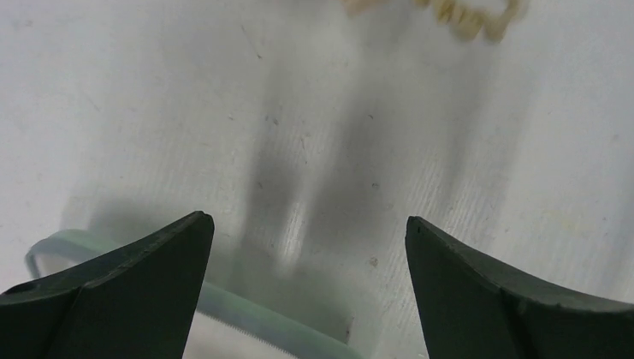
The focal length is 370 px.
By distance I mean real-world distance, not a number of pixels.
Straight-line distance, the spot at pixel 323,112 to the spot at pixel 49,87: 6.5 inches.
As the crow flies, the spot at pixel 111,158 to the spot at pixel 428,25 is 7.8 inches.
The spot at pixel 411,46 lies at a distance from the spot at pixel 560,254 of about 5.7 inches.
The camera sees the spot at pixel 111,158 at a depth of 8.7 inches.
